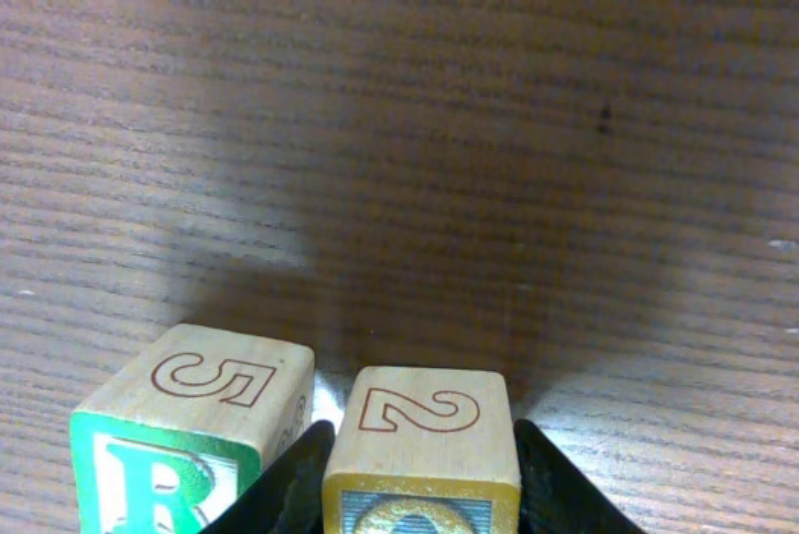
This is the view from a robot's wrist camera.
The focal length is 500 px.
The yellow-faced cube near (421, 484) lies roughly 25 mm from the fingertips.
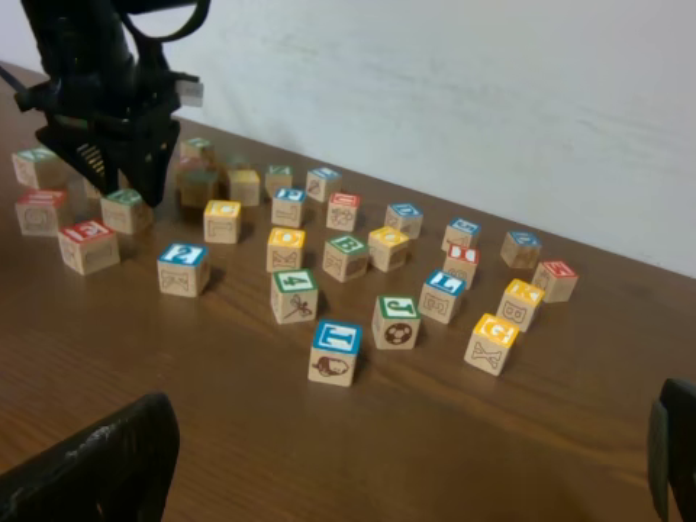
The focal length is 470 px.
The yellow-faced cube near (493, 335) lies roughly 272 mm from the fingertips.
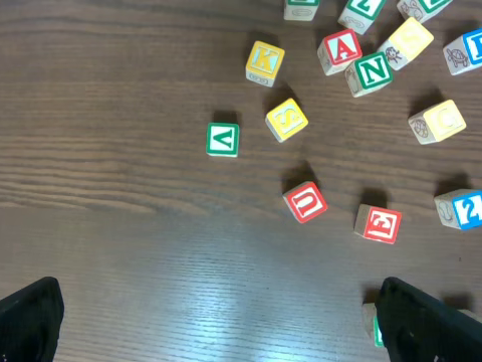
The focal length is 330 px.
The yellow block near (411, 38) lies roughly 320 mm from the fingertips.
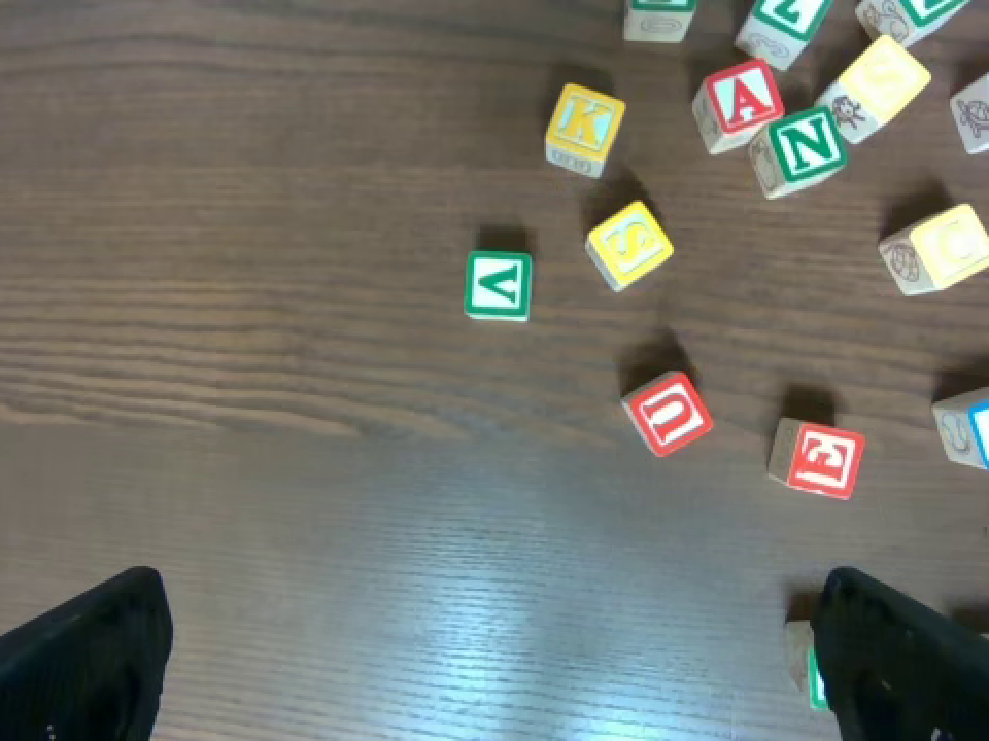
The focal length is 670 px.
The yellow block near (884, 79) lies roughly 321 mm from the fingertips.
